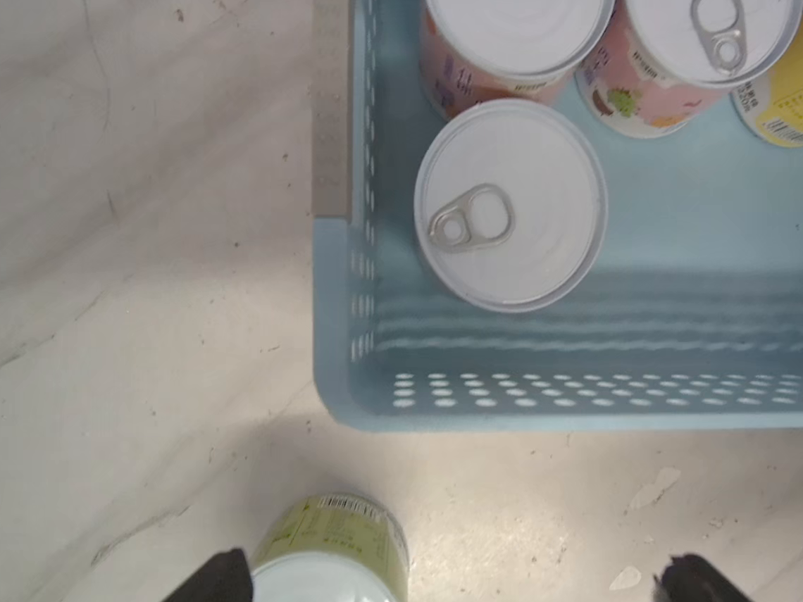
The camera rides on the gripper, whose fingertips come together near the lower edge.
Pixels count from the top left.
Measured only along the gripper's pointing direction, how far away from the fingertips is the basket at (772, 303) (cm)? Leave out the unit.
17.2
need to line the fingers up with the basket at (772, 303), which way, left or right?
right
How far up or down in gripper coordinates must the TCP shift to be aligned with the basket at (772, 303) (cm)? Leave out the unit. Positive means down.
2.5
